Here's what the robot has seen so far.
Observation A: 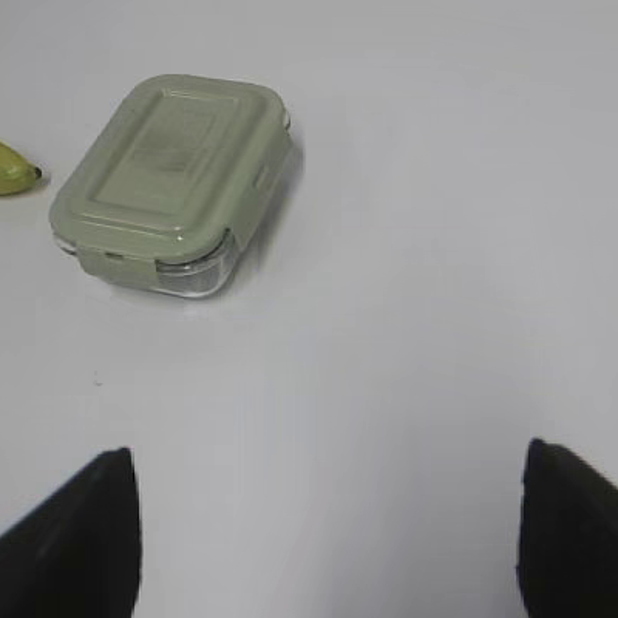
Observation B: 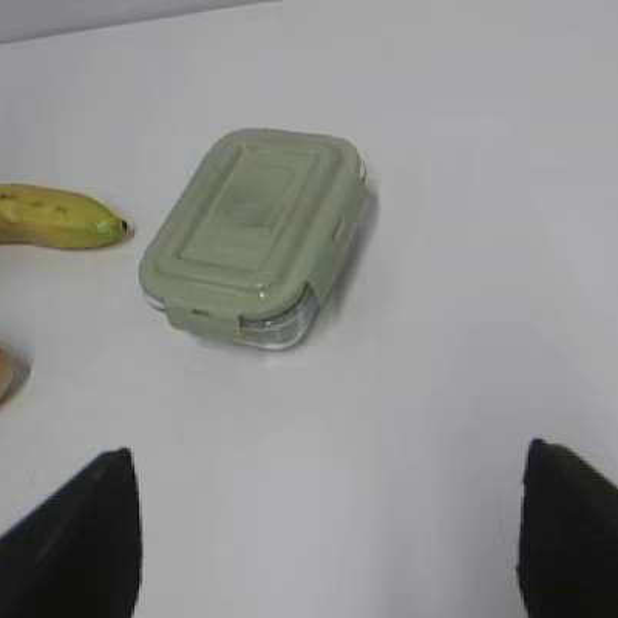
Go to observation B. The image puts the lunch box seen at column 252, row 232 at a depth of 16.5 in.
